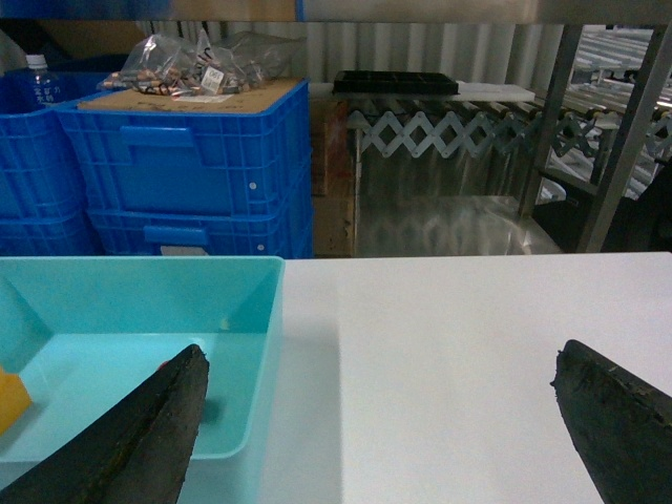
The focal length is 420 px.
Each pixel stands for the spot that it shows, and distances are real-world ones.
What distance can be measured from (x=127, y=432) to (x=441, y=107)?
160.9 cm

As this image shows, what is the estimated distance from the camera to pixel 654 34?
860mm

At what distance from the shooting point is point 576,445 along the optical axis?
94mm

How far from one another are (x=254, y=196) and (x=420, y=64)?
5.433 feet

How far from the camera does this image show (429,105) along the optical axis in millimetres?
1535

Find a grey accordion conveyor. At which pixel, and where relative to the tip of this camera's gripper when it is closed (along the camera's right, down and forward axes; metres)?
(463,121), offset (0.428, -0.527, 1.409)

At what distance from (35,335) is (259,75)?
24.23 inches

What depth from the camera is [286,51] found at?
0.89 m

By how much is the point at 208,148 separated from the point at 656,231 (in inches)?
45.94

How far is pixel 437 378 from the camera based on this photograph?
0.45 meters

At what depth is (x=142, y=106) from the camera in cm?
69.1

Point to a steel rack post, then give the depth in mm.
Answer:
(630,139), 941 mm

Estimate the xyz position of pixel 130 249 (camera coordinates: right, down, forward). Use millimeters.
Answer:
(-357, -21, 718)

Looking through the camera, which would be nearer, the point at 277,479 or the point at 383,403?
the point at 277,479

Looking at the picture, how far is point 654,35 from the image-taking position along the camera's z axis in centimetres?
85.9

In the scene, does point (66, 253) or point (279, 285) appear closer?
point (279, 285)

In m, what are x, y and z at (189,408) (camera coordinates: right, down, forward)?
(-0.032, 0.031, 0.090)

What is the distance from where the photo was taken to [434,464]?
14.33 inches

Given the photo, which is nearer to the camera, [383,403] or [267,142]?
[383,403]
